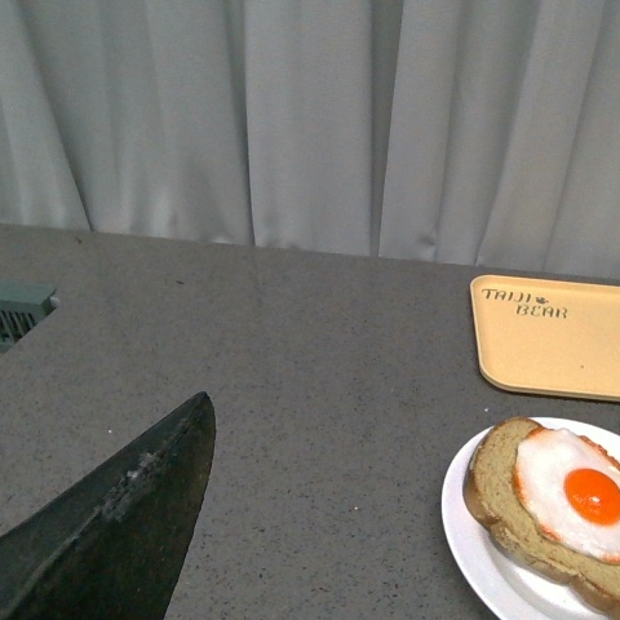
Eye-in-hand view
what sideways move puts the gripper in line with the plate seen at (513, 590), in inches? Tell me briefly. Close to 3.0 inches right.
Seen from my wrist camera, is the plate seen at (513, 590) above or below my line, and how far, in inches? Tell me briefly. Approximately 9.9 inches down.
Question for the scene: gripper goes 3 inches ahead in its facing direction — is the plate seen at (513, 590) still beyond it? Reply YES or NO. YES.
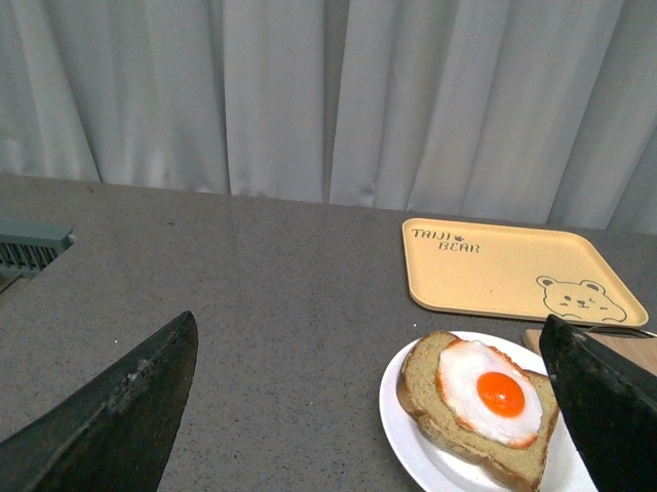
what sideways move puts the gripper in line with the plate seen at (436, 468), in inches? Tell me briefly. Close to 3.1 inches right.
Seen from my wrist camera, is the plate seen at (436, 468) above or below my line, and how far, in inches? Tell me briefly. Approximately 9.9 inches down.
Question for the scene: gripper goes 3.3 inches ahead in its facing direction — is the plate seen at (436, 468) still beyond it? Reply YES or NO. YES.
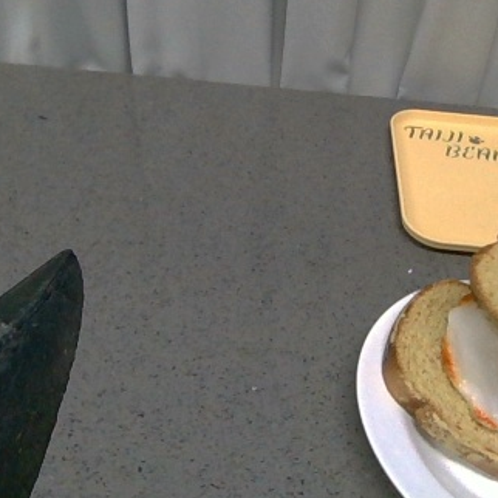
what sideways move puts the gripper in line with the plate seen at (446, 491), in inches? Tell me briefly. Close to 3.1 inches right.
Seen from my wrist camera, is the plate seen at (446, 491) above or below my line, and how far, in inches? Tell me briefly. Approximately 9.8 inches down.
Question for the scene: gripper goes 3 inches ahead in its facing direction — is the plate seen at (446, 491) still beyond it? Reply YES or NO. YES.
